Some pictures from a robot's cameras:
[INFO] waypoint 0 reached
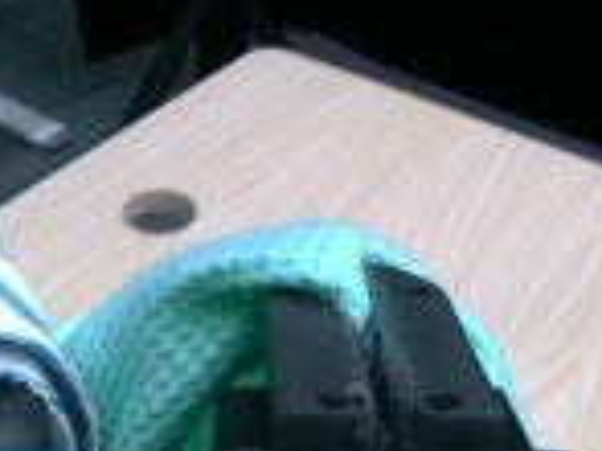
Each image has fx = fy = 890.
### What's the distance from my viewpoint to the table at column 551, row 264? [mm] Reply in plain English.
Measured from the camera, the table at column 551, row 264 is 581 millimeters away.

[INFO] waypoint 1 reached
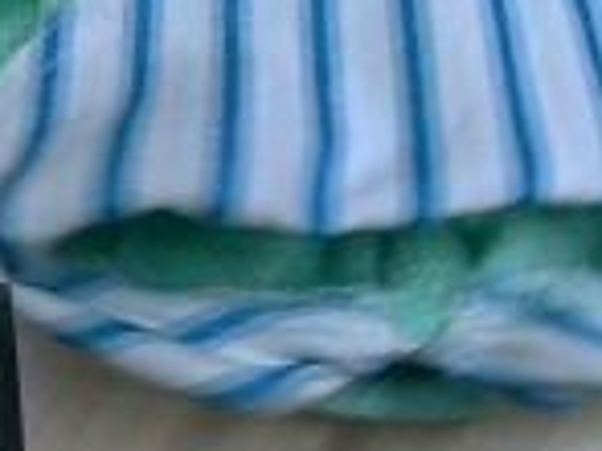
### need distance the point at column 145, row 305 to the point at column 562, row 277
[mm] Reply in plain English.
Measured in 3D, the distance from the point at column 145, row 305 to the point at column 562, row 277 is 63 millimeters.

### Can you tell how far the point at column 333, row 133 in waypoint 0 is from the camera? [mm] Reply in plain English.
The point at column 333, row 133 in waypoint 0 lies at roughly 684 millimeters from the camera.

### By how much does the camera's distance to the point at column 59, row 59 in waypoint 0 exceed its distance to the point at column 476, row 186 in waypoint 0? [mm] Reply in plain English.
The depth offset of the point at column 59, row 59 in waypoint 0 relative to the point at column 476, row 186 in waypoint 0 is 1445 millimeters.

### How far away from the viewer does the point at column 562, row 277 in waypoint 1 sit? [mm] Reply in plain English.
Along the camera's viewing axis, the point at column 562, row 277 in waypoint 1 is 135 millimeters out.

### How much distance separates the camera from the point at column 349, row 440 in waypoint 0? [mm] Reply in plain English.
The estimated depth of the point at column 349, row 440 in waypoint 0 from the camera is 76 millimeters.

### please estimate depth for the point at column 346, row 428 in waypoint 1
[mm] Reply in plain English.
The z-distance from the camera to the point at column 346, row 428 in waypoint 1 is 144 millimeters.

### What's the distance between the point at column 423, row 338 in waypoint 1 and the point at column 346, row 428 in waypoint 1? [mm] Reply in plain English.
The straight-line distance between the point at column 423, row 338 in waypoint 1 and the point at column 346, row 428 in waypoint 1 is 24 millimeters.

